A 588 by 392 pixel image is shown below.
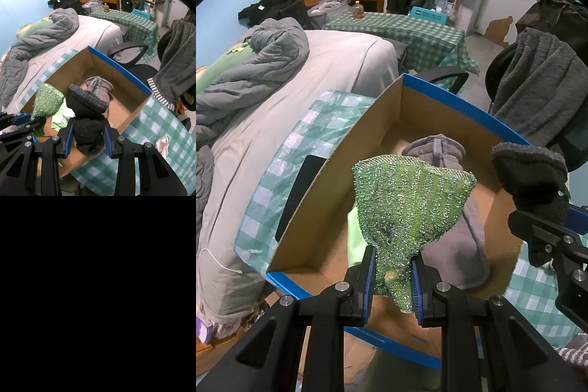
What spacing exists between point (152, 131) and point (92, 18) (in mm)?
1377

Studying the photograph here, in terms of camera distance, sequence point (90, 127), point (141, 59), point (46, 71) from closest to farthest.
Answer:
point (90, 127) < point (46, 71) < point (141, 59)

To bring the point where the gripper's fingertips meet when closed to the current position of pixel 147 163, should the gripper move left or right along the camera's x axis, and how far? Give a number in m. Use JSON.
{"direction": "right", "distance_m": 0.049}

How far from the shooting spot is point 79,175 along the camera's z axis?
0.752ft

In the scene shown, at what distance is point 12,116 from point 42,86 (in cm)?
8.3

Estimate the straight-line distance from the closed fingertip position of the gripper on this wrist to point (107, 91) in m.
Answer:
0.149

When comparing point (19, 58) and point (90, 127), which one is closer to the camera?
point (90, 127)

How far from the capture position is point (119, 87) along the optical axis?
306 mm

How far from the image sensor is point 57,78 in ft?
0.841

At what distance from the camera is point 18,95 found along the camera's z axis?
0.676 meters

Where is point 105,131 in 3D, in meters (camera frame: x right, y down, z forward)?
(0.008, 0.036, 0.094)

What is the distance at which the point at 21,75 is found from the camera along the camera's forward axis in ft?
2.342

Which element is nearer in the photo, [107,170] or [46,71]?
[107,170]

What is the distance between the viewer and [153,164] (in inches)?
1.81

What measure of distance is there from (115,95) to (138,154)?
0.244 m

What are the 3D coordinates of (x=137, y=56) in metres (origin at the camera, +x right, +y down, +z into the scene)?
(0.280, -0.285, 0.562)

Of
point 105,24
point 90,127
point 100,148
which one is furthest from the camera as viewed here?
point 105,24

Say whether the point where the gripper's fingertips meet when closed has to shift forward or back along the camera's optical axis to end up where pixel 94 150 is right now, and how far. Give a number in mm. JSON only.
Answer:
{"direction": "back", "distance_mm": 26}

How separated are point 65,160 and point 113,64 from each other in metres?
0.316

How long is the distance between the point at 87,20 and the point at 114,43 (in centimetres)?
48.4

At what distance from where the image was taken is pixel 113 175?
0.719ft

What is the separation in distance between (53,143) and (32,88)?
396 mm

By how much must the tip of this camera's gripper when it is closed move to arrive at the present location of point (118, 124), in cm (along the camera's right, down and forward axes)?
(7.5, 4.4, 14.3)

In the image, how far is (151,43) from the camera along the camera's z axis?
3.215ft

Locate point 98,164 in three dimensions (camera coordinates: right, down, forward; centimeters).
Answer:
(0.8, 20.7, 23.9)

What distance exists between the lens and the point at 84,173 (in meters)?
0.231

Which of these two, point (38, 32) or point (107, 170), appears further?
point (38, 32)
